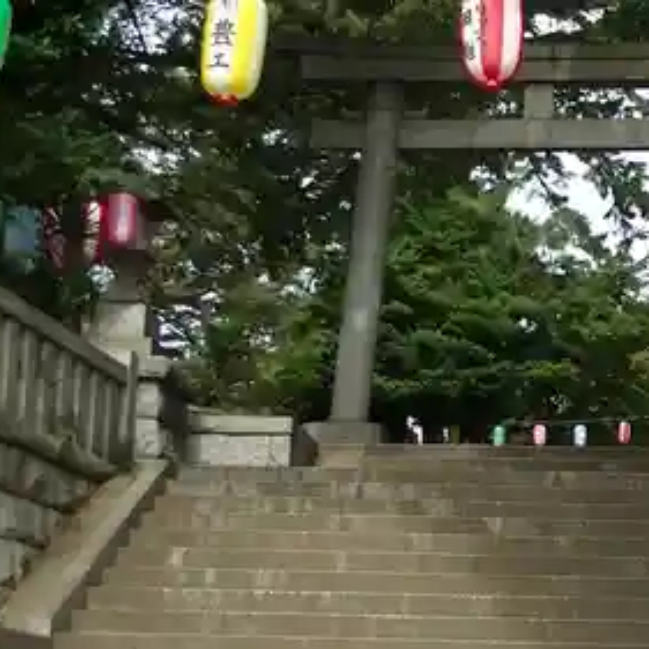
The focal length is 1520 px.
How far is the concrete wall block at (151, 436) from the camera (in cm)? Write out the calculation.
Endpoints: (149, 418), (149, 458)
Real span ≈ 30.9 cm
Span in pixels = 458 - 418 = 40 px
Depth = focal length * real span / span in pixels = 1520 * 30.9 / 40 = 1174.2 cm
